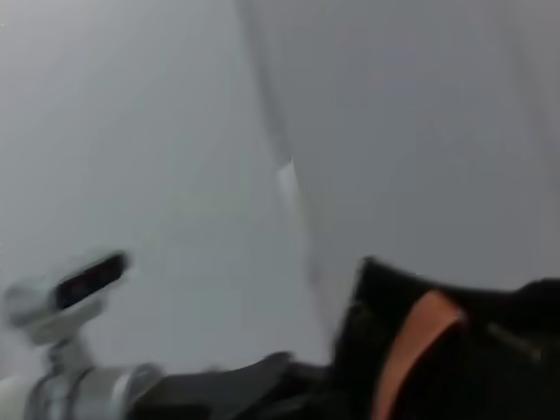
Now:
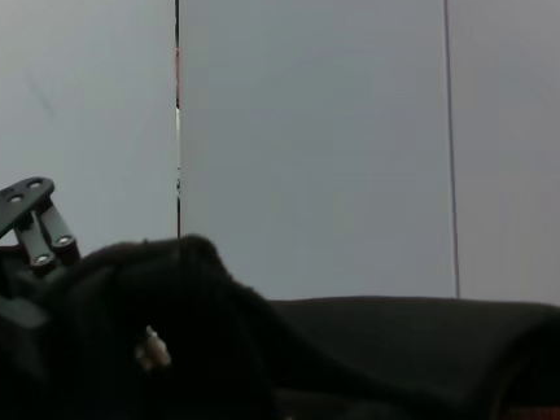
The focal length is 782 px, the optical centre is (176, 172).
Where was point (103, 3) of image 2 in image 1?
[214, 128]
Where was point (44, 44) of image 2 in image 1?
[176, 177]
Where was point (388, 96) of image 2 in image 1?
[497, 148]
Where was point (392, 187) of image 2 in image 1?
[526, 227]
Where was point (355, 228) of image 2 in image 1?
[504, 272]
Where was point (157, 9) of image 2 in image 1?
[261, 119]
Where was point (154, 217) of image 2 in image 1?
[309, 302]
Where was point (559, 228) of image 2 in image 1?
out of view
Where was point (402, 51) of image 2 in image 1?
[498, 106]
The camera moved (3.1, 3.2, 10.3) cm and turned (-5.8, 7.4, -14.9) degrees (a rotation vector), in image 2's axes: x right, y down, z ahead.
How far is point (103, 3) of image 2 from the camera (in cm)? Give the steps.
In image 1: (214, 128)
Lens distortion: small
With the camera's turn undone = (214, 128) rotated by (5.8, -7.4, 14.9) degrees = (134, 47)
Parallax in y = 47 − 3 = 44 px
Pixels from centre = 47 − 172 = -125 px
Depth = (focal length × move down − pixels from centre × move ahead) / parallax = (782 × 3.2 − (-125) × 10.3) / 44 = (2502.4 − (-1287.5)) / 44 = 3789.9 / 44 = 86.1 cm
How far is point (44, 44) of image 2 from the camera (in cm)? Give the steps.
In image 1: (176, 177)
Lens distortion: small
With the camera's turn undone = (176, 177) rotated by (5.8, -7.4, 14.9) degrees = (84, 85)
Parallax in y = 85 − 44 = 41 px
Pixels from centre = 85 − 172 = -87 px
Depth = (focal length × move down − pixels from centre × move ahead) / parallax = (782 × 3.2 − (-87) × 10.3) / 41 = (2502.4 − (-896.1)) / 41 = 3398.5 / 41 = 82.9 cm
